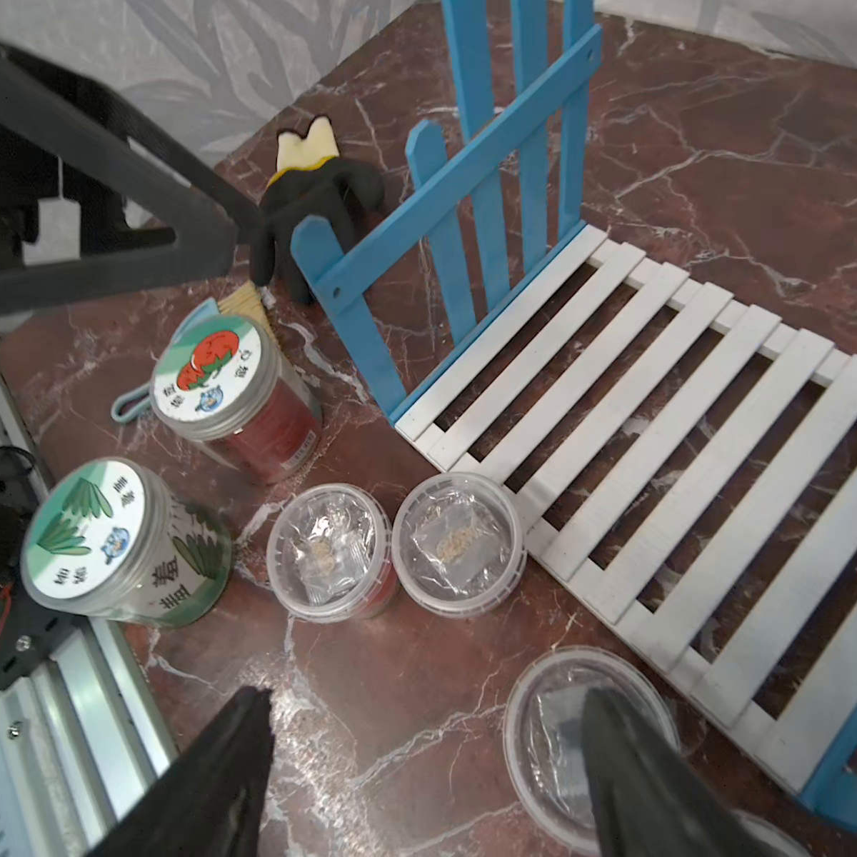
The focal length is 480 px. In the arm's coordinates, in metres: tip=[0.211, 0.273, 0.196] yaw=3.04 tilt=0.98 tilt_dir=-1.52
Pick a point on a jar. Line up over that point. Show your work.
Jar: pixel (123, 551)
Spot straight below the gripper: (506, 711)
Offset right in the image ~ -0.194 m
Offset up in the image ~ 0.069 m
Image right, in the arm's axes = (cos(yaw), sin(yaw)) = (cos(3.04), sin(3.04)) = (-0.995, 0.101)
Image up, in the arm's axes = (-sin(yaw), cos(yaw)) = (-0.101, -0.995)
Move = offset right * image right + offset up * image up = -0.194 * (-0.995, 0.101) + 0.069 * (-0.101, -0.995) = (0.186, -0.088) m
Target = tip + move = (0.211, 0.273) + (0.186, -0.088) = (0.397, 0.185) m
Distance to move = sqrt(0.186**2 + (-0.088)**2) = 0.206 m
Lined up before moving (within 0.02 m)? 0.206 >= 0.02, so no
